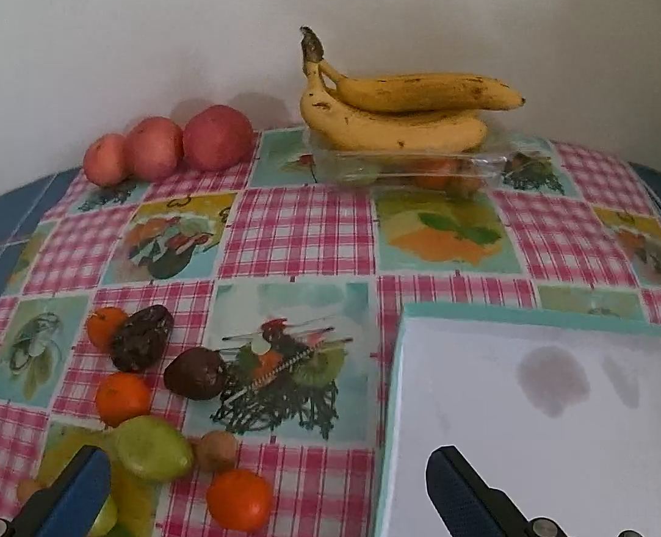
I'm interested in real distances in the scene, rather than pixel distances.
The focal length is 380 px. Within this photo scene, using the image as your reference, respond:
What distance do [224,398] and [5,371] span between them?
238mm

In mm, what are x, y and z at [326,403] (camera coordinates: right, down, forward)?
(-1, 82, 219)

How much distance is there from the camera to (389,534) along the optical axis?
0.530ft

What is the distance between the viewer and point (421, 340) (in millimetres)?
238

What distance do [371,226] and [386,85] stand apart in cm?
13.4

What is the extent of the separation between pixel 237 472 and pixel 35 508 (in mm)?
133

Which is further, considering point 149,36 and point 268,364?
point 149,36

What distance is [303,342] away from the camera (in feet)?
0.81

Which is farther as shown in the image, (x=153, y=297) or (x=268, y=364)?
(x=153, y=297)

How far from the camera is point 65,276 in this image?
314mm

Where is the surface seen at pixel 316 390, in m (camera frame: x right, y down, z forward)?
(-0.008, 0.076, 0.225)

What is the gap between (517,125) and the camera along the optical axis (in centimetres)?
41.7

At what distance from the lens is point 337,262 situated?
0.939 ft

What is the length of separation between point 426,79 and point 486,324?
0.726ft

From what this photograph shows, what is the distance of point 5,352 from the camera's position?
26.1 cm

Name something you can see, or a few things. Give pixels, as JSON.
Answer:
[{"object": "clear plastic box", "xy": [415, 169]}]

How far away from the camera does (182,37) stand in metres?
0.37

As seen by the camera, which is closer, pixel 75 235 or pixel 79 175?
pixel 75 235
